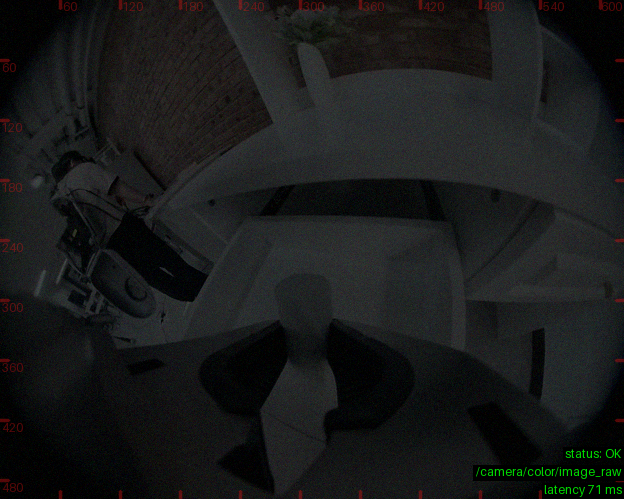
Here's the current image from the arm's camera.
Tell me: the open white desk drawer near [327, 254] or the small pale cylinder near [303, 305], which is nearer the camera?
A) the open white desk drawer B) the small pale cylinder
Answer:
B
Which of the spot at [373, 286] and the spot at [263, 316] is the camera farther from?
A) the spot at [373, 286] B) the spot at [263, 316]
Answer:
B
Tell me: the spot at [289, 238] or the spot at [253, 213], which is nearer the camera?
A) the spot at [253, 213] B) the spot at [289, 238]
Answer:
B
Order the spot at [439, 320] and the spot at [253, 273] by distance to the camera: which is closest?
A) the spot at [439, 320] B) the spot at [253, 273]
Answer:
A
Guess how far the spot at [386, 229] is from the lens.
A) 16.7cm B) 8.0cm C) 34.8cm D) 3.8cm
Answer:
A
